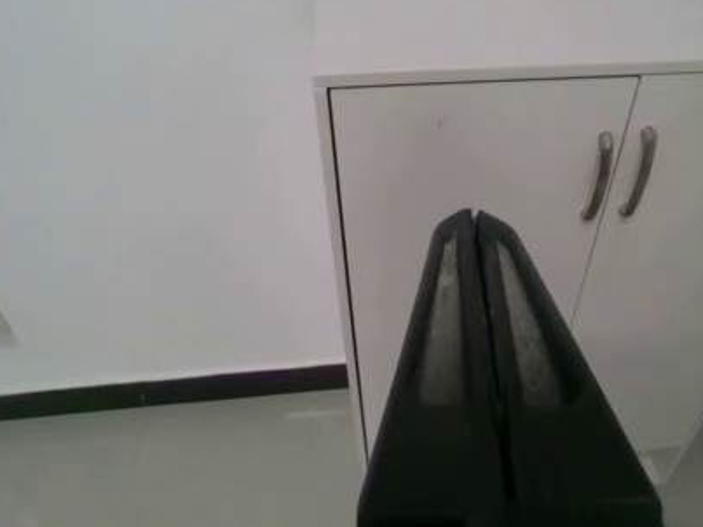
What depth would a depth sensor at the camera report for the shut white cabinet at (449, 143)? 46.7 cm
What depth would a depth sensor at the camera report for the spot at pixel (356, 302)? 58.5 cm
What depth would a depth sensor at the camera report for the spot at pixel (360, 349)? 63.4 cm
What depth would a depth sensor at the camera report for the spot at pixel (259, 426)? 112.9 cm
